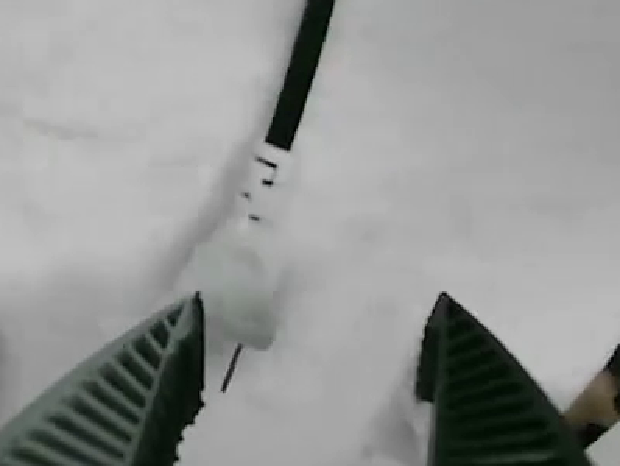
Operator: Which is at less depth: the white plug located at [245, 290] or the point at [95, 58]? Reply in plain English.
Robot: In the depth comparison of the white plug located at [245, 290] and the point at [95, 58], the closer one is the point at [95, 58].
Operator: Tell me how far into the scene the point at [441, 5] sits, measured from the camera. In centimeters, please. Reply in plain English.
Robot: The camera sees the point at [441, 5] at a depth of 13.1cm.
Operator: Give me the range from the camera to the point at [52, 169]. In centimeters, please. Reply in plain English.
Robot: Measured from the camera, the point at [52, 169] is 13.4cm away.
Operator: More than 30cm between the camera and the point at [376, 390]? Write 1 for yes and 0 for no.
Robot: 0
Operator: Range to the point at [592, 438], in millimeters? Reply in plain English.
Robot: From the lens, the point at [592, 438] is about 220mm away.
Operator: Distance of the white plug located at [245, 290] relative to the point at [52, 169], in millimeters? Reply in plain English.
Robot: As the crow flies, the point at [52, 169] to the white plug located at [245, 290] is 51mm.
